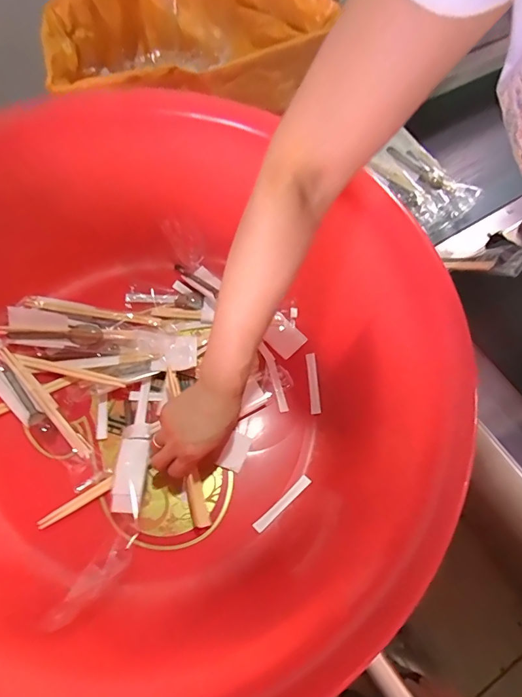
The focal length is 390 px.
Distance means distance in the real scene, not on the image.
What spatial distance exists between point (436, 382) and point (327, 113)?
9.53 inches

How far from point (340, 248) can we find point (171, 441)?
0.30 m

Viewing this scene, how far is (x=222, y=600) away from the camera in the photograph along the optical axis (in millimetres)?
366

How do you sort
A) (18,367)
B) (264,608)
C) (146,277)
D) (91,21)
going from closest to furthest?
(264,608), (18,367), (146,277), (91,21)

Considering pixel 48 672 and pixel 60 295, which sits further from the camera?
pixel 60 295

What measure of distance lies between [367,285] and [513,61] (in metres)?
0.22

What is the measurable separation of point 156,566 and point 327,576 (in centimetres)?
21.5

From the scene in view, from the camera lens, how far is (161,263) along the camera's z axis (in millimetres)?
611

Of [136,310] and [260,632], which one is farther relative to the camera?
[136,310]

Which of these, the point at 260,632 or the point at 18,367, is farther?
the point at 18,367

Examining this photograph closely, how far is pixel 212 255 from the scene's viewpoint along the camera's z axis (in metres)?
0.62

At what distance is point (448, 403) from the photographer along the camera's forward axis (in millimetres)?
347

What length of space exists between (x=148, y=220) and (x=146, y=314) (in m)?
0.13

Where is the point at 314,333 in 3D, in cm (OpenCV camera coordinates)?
(7.4, -1.7, 55.9)

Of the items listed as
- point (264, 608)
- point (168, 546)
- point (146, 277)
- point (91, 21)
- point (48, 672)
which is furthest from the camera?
point (91, 21)

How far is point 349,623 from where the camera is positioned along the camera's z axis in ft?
0.86

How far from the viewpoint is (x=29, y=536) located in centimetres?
41.5

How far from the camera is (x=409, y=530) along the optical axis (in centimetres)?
30.0

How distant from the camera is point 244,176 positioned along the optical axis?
1.882 feet

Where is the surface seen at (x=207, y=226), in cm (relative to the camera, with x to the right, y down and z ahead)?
(-8.1, -17.7, 59.6)

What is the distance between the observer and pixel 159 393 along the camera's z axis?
1.698ft

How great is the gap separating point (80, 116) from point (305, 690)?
0.57m

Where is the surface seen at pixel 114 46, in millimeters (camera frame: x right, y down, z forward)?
(-289, -580, 809)
